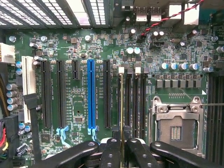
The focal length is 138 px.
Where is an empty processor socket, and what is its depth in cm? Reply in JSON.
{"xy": [176, 129], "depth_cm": 19.3}
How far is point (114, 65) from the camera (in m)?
0.186
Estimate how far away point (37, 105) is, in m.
0.180
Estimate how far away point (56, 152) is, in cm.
19.6
